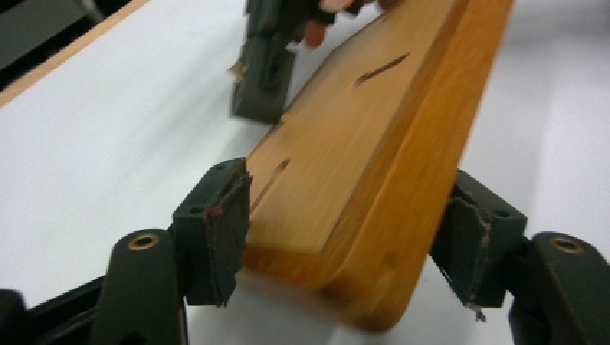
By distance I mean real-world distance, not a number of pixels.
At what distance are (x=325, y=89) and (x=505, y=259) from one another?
0.132m

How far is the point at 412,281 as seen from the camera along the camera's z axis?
2.96 inches

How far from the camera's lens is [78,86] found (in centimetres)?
29.9

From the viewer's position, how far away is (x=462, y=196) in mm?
79

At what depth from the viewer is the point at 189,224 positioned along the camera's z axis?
69 millimetres

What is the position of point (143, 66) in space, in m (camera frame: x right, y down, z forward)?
(-0.154, -0.101, 0.296)

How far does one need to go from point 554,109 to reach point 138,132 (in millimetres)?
269

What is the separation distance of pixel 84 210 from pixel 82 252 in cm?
3.2

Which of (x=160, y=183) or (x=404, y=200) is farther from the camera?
(x=160, y=183)

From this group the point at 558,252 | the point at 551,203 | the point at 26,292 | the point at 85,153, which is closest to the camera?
the point at 558,252

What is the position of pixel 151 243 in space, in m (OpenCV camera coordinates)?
(-0.032, 0.015, 0.066)

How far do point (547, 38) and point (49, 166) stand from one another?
36.4cm

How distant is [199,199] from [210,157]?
0.130 meters

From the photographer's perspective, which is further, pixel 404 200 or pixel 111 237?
pixel 111 237

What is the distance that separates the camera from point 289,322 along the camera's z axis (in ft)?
0.427

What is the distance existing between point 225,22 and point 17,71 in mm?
1330

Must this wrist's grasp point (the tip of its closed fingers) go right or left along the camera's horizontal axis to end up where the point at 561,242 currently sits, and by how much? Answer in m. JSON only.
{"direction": "right", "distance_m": 0.045}

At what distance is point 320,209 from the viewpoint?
0.082 metres

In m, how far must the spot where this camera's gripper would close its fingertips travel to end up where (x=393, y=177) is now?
0.044

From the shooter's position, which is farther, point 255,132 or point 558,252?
point 255,132

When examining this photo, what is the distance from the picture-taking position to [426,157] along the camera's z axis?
2.87 inches

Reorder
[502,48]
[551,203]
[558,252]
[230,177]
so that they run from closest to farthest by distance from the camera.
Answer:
[558,252] < [230,177] < [551,203] < [502,48]

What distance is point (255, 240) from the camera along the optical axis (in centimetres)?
9.9

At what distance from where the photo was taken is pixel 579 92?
0.570 feet

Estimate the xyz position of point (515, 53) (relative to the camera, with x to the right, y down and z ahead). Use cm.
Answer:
(14.0, -7.8, 20.4)

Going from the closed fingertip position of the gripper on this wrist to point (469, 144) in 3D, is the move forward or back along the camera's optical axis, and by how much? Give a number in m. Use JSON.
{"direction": "forward", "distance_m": 0.055}

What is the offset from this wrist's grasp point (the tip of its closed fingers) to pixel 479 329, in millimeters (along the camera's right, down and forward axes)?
(55, 52, 3)
